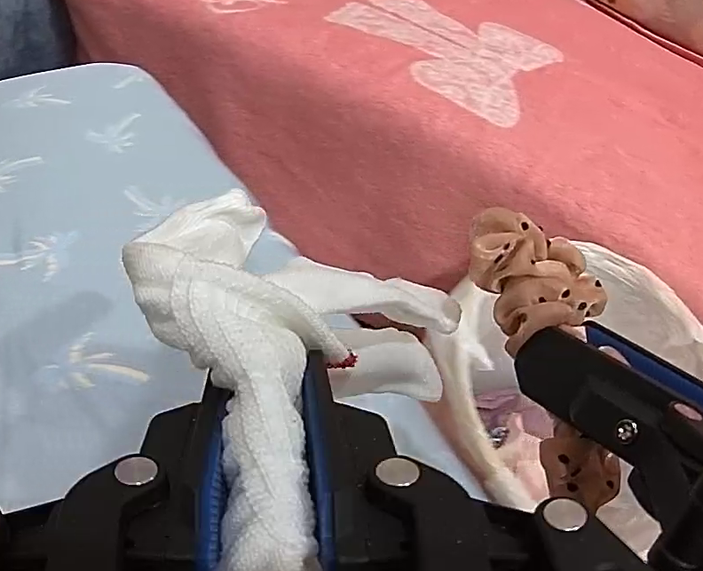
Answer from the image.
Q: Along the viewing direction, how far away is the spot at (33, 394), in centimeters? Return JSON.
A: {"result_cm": 23.1}
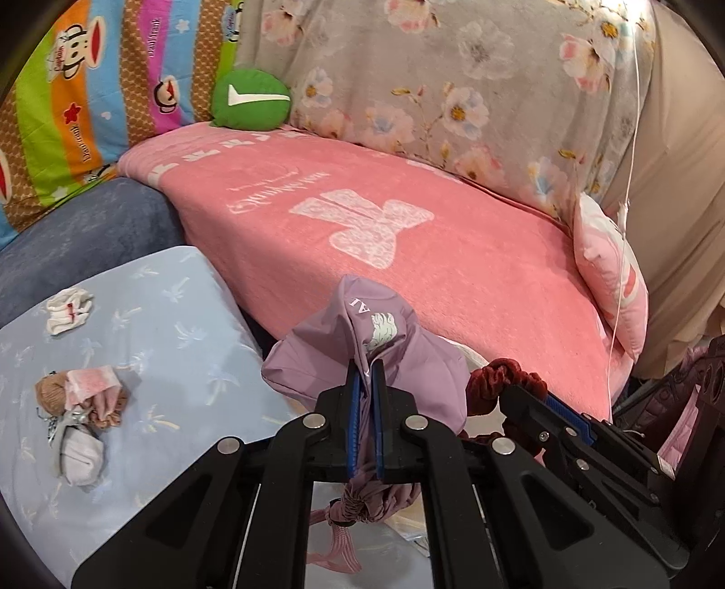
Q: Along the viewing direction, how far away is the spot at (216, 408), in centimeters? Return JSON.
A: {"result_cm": 24.6}
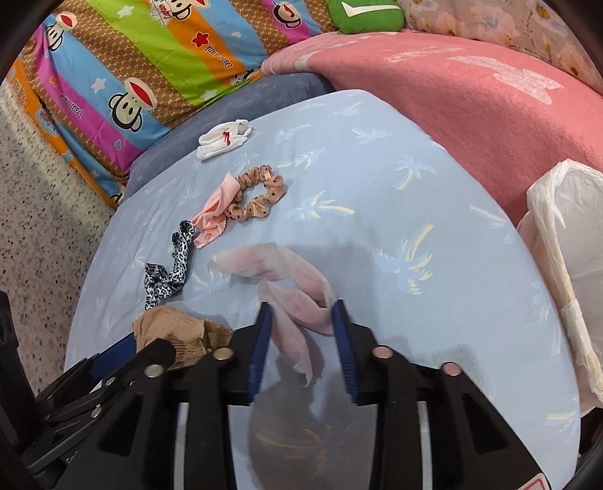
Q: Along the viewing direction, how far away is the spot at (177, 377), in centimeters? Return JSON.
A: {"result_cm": 6.9}
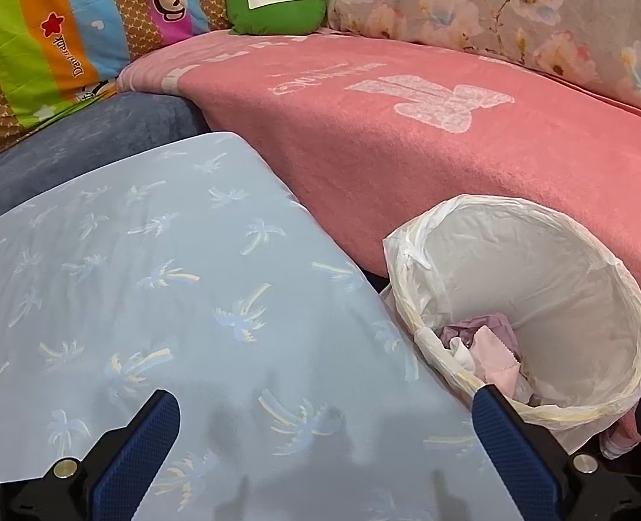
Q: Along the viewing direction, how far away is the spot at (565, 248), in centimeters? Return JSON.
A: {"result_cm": 32.4}
